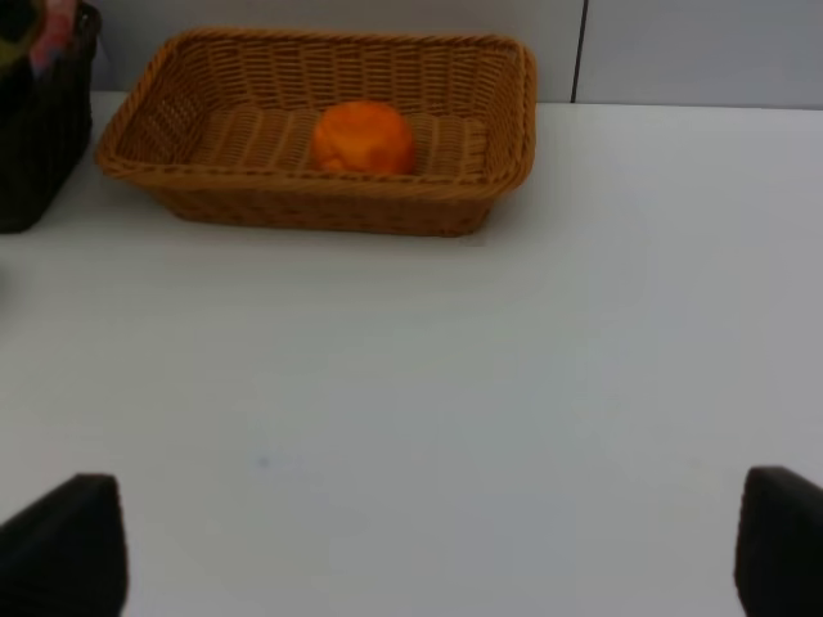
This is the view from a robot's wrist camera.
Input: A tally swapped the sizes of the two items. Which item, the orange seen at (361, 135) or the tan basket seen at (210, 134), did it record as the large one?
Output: The orange
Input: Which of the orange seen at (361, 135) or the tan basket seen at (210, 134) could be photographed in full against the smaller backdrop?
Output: The orange
